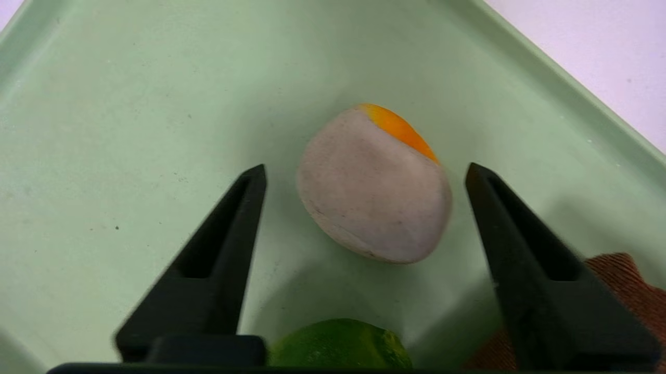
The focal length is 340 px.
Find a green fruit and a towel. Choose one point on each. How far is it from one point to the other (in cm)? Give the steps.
Green fruit: at (338, 343), depth: about 11.5 cm
Towel: at (624, 275), depth: about 11.3 cm
Gap in the image plane: about 10.0 cm
Depth gap = 11.5 - 11.3 = 0.2 cm
Distance = sqrt(gap in the image plane^2 + depth gap^2) = sqrt(10.0^2 + 0.2^2) = 10.0 cm
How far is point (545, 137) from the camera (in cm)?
14.8
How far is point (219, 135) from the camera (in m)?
0.156
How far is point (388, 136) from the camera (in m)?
0.113
